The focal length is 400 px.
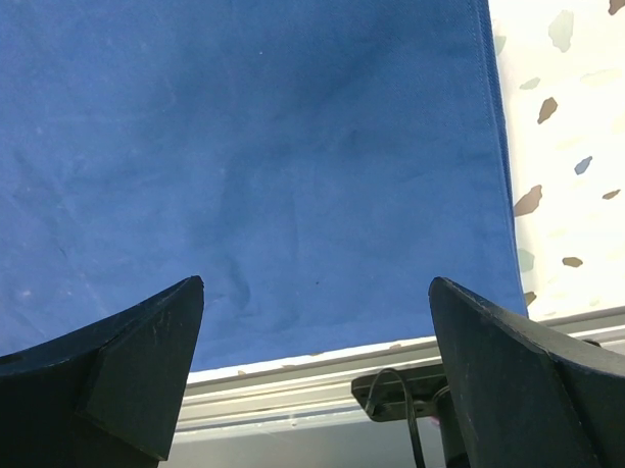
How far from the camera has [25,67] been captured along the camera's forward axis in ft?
0.61

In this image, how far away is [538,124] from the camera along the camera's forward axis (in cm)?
19.4

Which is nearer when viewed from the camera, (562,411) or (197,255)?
(562,411)

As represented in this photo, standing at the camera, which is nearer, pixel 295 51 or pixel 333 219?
pixel 295 51

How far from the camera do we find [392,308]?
280 millimetres

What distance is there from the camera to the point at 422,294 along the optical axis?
0.27 metres

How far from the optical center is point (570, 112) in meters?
0.19

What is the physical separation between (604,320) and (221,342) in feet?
0.96

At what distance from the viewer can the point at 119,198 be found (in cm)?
23.2

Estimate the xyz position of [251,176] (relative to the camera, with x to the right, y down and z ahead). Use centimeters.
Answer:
(-3.3, -3.1, 21.7)

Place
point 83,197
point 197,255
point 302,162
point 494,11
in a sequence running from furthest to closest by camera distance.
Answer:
point 197,255 > point 83,197 > point 302,162 > point 494,11

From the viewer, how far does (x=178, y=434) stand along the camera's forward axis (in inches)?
18.17

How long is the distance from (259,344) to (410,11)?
0.26 m

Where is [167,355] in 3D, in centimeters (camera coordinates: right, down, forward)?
(-4.2, 3.5, 11.6)

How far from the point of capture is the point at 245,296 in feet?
0.94

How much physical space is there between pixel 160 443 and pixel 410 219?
0.554 ft

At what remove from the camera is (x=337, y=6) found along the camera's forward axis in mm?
161

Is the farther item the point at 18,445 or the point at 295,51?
the point at 295,51

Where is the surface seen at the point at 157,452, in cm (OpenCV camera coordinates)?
(-4.2, 5.9, 10.8)

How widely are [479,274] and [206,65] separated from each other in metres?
0.19

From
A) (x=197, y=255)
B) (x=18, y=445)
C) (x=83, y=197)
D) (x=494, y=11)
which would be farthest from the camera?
(x=197, y=255)

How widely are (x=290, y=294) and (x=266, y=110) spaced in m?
0.14

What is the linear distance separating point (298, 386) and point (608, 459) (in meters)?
0.34
